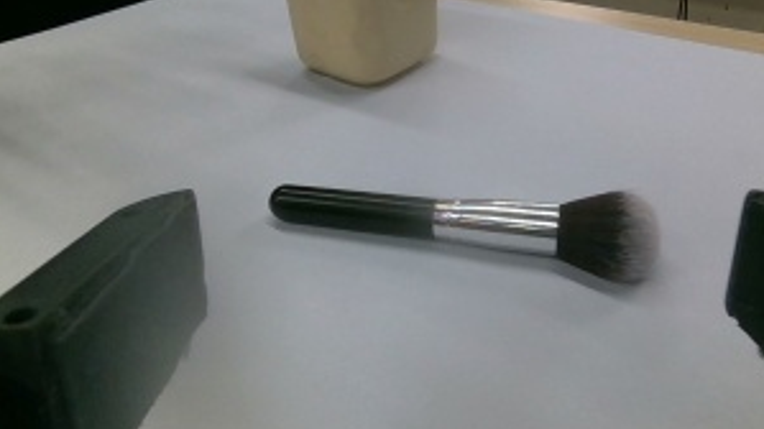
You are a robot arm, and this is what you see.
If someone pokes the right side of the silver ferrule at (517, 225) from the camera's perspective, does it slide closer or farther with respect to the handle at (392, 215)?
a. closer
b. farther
a.
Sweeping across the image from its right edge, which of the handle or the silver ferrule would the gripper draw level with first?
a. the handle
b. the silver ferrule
b.
